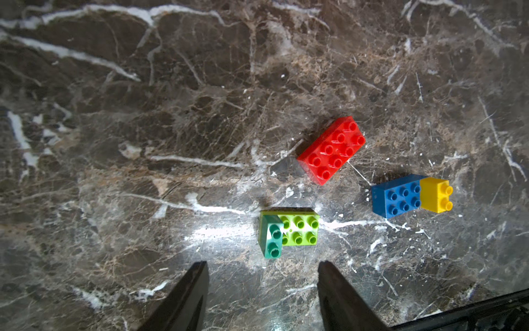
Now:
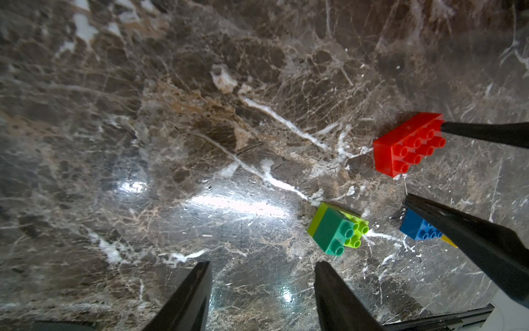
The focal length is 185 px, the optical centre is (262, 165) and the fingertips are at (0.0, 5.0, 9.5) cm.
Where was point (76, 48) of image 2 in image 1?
[29, 172]
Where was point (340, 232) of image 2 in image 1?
[270, 236]
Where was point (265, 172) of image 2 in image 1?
[193, 204]
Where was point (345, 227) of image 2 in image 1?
[273, 230]
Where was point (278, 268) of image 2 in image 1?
[245, 282]
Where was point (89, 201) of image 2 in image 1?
[66, 265]
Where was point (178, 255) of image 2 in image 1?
[145, 290]
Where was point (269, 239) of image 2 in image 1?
[222, 258]
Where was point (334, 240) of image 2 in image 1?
[269, 244]
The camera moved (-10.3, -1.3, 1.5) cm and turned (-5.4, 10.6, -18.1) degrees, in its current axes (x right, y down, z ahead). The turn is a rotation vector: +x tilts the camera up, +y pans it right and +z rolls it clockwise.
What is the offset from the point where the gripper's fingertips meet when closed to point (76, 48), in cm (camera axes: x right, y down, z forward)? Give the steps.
In image 1: (29, 172)
Lens distortion: small
Without the rotation = (29, 172) rotated by (5.4, -10.6, 18.1) degrees = (-79, 49)
Disparity in x = -79 - 76 = -155 px
Pixels from centre = -79 - 262 = -341 px
Depth = (focal length * move right - pixels from centre * move ahead) / disparity = (185 * (-10.3) - (-341) * 1.5) / (-155) = (-1905.5 - (-511.5)) / (-155) = -1394 / (-155) = 9.0 cm
Right of the camera ≈ -9.1 cm
Down from the camera ≈ -5.3 cm
From the fingertips = (right, down, depth) - fingertips = (-9.1, -5.3, 9.0) - (0.0, 5.0, 9.5) = (-9.1, -10.3, -0.5) cm
Would closing now pinch that exact spot? no
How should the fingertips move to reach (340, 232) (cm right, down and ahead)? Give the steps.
In image 1: (270, 236)
Lens distortion: small
Without the rotation = (270, 236) rotated by (5.4, -10.6, 18.1) degrees = (217, 212)
Disparity in x = 217 - 340 = -123 px
Pixels from centre = 217 - 262 = -45 px
Depth = (focal length * move right - pixels from centre * move ahead) / disparity = (185 * (-10.3) - (-45) * 1.5) / (-123) = (-1905.5 - (-67.5)) / (-123) = -1838 / (-123) = 14.9 cm
Right of the camera ≈ 6.3 cm
Down from the camera ≈ 5.1 cm
From the fingertips = (right, down, depth) - fingertips = (6.3, 5.1, 14.9) - (0.0, 5.0, 9.5) = (6.3, 0.1, 5.4) cm
Would closing now pinch that exact spot? no
